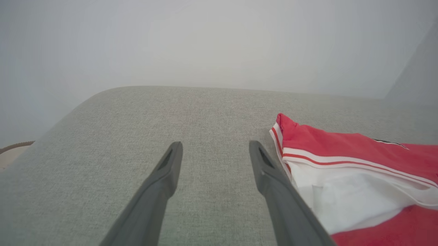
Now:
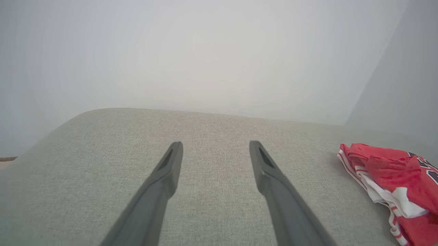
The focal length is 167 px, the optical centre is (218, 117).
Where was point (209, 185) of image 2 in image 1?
[243, 171]
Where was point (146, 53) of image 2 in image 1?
[159, 24]
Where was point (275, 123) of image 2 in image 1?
[310, 97]
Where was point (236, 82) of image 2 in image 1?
[260, 52]
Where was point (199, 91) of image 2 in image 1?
[219, 64]
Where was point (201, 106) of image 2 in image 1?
[221, 82]
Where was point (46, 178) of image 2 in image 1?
[61, 164]
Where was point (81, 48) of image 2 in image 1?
[90, 23]
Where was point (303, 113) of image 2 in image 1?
[336, 87]
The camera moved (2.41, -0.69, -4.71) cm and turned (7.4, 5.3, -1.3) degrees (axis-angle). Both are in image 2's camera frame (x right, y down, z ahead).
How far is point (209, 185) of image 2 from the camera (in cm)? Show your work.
Match in image 1: (243, 171)
Lens distortion: small
With the camera's turn undone = (243, 171) rotated by (-7.4, -5.3, 1.3) degrees = (227, 196)
Disparity in x = 227 - 209 = 18 px
Pixels from centre = 227 - 218 = 9 px
Depth = (focal length × move right - pixels from centre × move ahead) / disparity = (167 × 2.41 - 9 × (-4.71)) / 18 = (402.47 - (-42.39)) / 18 = 444.86 / 18 = 24.7 cm
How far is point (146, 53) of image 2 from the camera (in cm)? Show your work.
Match in image 1: (159, 24)
Lens distortion: small
With the camera's turn undone = (159, 24) rotated by (-7.4, -5.3, 1.3) degrees = (147, 46)
Disparity in y = 46 - 53 = -7 px, too small to triangulate
Depth by eye ≈ 56.3 cm
